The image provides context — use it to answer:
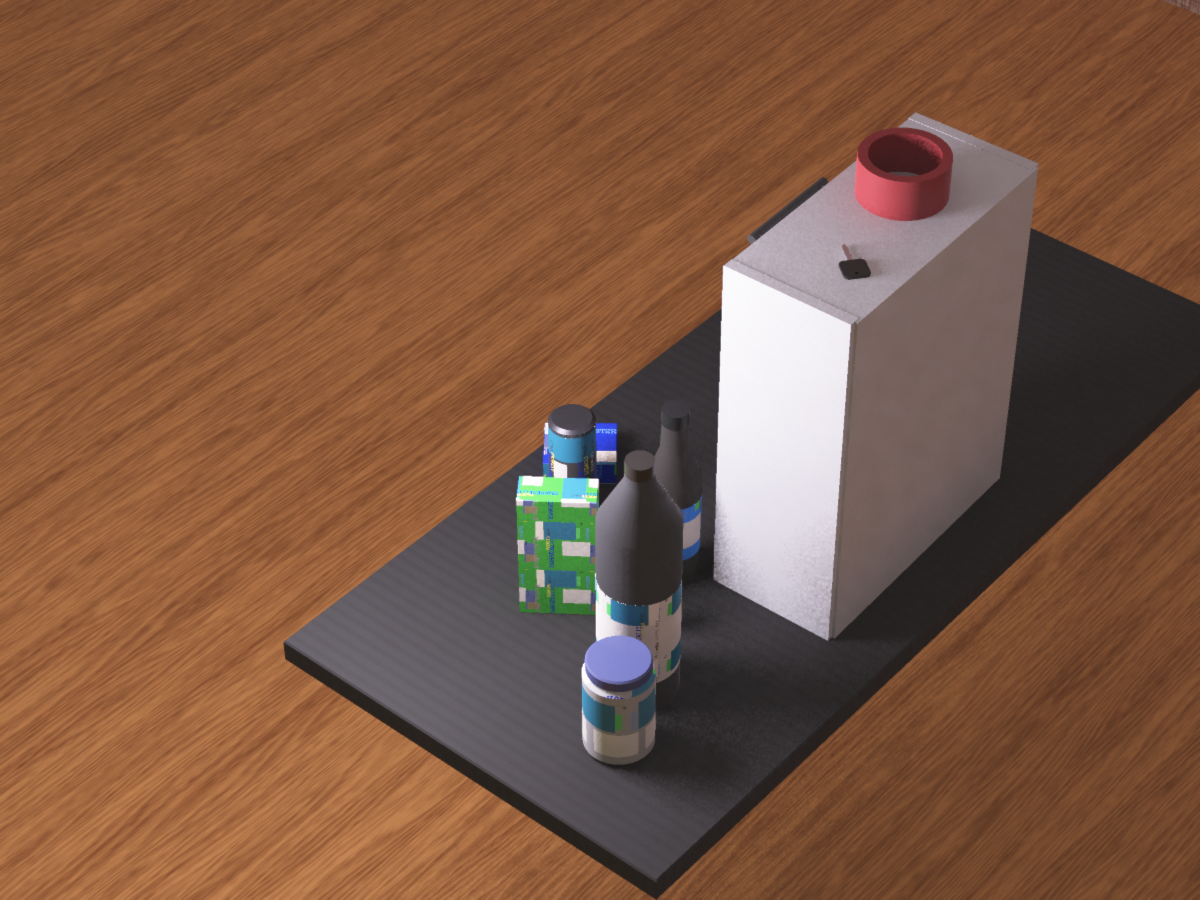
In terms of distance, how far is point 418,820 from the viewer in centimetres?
394.5

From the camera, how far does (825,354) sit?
270.0 centimetres

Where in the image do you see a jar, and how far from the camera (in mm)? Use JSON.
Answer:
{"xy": [618, 700], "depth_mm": 2734}

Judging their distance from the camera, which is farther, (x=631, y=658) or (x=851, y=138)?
(x=851, y=138)

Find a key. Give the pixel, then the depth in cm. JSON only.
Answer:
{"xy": [853, 266], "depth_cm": 272.1}

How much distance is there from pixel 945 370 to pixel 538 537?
463mm

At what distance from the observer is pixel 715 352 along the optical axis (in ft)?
10.856

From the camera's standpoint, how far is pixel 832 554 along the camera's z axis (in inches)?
112.45

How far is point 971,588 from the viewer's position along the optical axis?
3.002 metres

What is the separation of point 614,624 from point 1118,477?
1.913 m

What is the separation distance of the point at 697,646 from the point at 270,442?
1.782 m

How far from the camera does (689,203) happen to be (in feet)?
16.673

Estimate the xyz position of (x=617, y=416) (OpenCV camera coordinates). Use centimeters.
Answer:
(2.1, -3.9, 321.9)

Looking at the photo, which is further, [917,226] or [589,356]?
[589,356]

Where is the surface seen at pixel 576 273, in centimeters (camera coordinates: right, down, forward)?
(-4.2, -31.7, 492.2)

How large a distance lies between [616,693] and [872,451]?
0.366 m

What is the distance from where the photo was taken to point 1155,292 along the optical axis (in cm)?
339.5

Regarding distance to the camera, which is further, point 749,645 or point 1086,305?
point 1086,305

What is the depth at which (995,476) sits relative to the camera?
3123 millimetres
